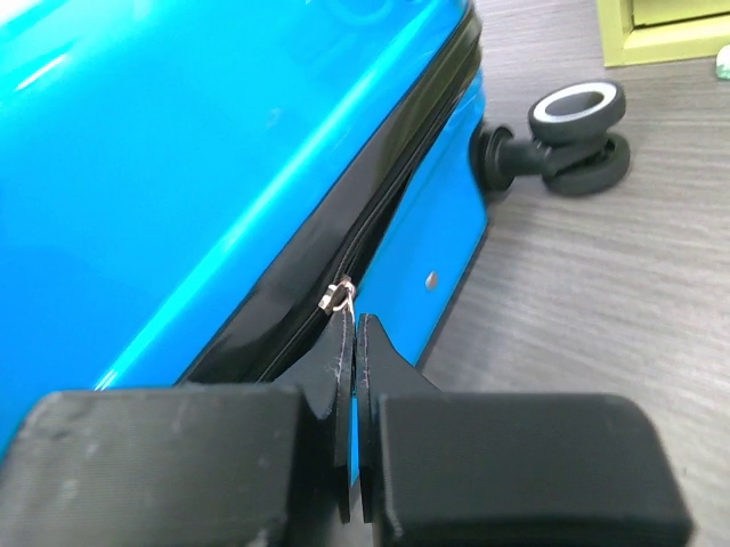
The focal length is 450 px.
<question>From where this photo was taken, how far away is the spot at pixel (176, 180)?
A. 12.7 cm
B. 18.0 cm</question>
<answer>A. 12.7 cm</answer>
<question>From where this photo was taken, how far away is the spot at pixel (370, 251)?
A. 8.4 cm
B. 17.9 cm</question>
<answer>B. 17.9 cm</answer>
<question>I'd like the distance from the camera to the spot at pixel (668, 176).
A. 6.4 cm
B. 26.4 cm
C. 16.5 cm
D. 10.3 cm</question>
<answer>B. 26.4 cm</answer>
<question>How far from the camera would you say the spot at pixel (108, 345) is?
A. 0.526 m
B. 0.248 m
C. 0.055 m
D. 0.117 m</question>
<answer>D. 0.117 m</answer>
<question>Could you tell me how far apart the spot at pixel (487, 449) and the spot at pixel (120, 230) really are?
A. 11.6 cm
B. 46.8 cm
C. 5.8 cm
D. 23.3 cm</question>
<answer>A. 11.6 cm</answer>
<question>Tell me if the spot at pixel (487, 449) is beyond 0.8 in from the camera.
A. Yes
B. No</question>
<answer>A. Yes</answer>
